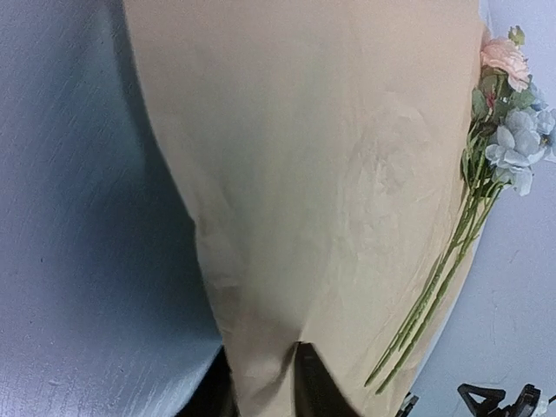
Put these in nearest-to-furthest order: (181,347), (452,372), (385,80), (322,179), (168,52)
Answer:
(168,52)
(181,347)
(322,179)
(385,80)
(452,372)

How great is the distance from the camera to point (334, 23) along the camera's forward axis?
0.10 metres

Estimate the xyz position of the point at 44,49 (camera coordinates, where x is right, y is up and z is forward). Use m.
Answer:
(-0.044, 0.030, 0.041)

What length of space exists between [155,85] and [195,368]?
88 millimetres

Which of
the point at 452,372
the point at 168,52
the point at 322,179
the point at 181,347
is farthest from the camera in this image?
the point at 452,372

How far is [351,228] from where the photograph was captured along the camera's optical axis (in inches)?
5.28

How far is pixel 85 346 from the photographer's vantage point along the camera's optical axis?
60 mm

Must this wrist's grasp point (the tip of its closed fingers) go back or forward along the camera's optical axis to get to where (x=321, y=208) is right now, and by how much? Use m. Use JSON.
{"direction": "forward", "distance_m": 0.021}

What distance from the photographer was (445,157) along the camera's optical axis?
8.67 inches

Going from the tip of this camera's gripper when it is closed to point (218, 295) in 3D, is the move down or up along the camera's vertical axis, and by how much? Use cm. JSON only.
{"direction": "up", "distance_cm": 2.3}

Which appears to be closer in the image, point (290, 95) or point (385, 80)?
point (290, 95)

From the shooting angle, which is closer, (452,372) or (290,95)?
(290,95)

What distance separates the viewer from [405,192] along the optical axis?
0.17m

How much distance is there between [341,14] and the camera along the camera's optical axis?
100 millimetres

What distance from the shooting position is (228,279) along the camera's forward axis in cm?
8.9

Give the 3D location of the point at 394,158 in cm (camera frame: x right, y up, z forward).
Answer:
(6.9, 2.5, 15.3)

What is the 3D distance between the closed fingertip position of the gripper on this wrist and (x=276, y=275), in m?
0.03

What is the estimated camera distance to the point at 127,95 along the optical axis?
57 mm

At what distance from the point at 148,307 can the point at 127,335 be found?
0.41 inches

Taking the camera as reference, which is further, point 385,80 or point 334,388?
point 385,80

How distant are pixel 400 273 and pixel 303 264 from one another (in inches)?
4.84

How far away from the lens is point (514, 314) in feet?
1.76

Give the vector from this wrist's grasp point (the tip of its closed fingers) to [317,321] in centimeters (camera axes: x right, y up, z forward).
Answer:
(2.2, -0.5, 4.0)

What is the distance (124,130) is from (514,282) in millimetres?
869

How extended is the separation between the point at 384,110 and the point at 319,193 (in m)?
0.06

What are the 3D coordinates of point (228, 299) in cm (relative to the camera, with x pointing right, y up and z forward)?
(-1.3, -3.1, 9.0)
